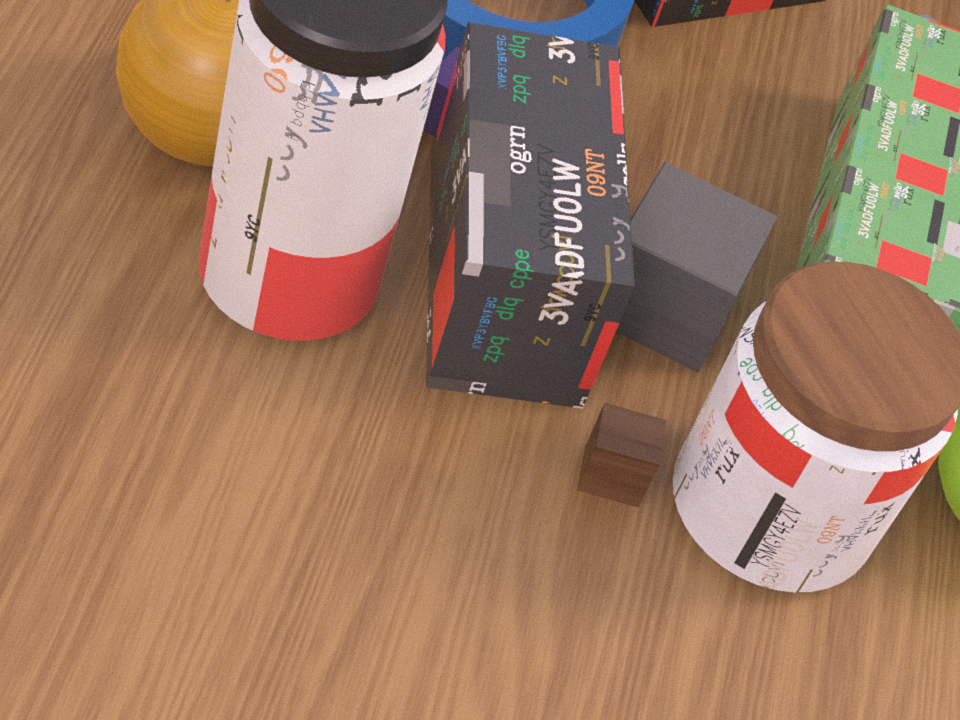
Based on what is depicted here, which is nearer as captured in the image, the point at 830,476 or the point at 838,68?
the point at 830,476

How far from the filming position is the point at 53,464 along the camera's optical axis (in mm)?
669

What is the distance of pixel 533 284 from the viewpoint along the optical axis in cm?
67.8

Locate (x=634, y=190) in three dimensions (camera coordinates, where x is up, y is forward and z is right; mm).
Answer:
(71, 813, 64)

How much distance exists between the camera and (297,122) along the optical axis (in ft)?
2.077

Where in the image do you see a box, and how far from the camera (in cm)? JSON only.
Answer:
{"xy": [528, 218], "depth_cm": 68.7}

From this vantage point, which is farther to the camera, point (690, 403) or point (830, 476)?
point (690, 403)

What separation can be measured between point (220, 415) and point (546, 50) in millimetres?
188

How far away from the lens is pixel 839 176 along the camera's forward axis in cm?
77.5

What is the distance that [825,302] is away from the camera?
653 millimetres

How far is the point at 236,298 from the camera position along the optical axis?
0.708 m

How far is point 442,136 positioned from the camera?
0.773 metres

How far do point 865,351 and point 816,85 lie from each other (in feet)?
0.878

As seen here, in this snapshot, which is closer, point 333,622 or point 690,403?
point 333,622

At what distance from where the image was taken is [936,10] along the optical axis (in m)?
0.934

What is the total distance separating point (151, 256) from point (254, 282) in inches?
2.33

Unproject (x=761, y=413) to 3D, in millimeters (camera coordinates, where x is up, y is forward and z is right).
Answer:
(-18, 643, 93)

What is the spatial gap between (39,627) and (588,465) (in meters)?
0.199
